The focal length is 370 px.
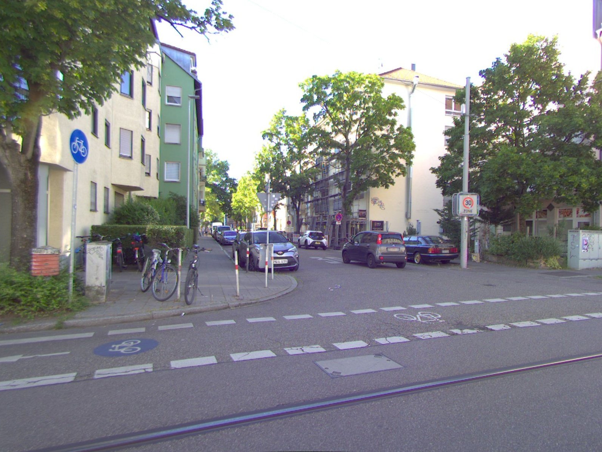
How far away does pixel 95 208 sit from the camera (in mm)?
14644

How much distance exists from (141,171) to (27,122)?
13.0 meters

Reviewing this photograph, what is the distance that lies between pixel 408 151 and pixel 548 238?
1523 cm

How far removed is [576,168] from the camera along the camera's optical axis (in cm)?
1548

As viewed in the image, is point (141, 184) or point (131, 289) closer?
point (131, 289)

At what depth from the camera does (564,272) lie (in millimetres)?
13577

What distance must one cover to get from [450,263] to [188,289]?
1255cm

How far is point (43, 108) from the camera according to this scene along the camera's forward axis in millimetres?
5989

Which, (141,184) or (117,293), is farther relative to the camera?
(141,184)

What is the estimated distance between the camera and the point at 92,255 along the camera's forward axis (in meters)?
6.99

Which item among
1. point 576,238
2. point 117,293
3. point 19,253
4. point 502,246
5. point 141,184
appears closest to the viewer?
point 19,253

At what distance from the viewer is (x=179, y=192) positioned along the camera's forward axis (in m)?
30.4

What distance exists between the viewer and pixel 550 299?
319 inches

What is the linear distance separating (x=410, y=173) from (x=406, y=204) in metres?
2.77

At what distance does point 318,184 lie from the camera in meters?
42.9

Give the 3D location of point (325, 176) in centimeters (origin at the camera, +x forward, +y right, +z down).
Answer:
(4241, 285, -542)

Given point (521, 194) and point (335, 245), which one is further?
point (335, 245)

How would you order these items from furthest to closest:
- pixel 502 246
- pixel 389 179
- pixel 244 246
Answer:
pixel 389 179
pixel 502 246
pixel 244 246

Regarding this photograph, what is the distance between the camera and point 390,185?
33077 mm

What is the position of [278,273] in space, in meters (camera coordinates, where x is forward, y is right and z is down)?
(11.94, -0.69, 1.46)

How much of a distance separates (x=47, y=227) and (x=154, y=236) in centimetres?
288

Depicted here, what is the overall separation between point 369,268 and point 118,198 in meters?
13.0

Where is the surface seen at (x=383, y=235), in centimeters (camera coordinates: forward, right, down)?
(1476, 334, 38)
